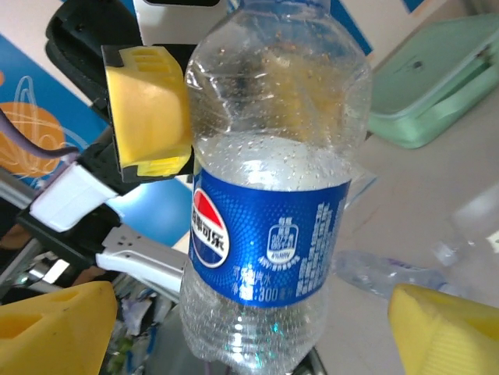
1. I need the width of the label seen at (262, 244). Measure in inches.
2 in
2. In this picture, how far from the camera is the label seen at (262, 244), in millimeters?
90 mm
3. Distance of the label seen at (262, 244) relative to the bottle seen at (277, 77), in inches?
2 in
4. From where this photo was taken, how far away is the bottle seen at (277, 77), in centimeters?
8 cm
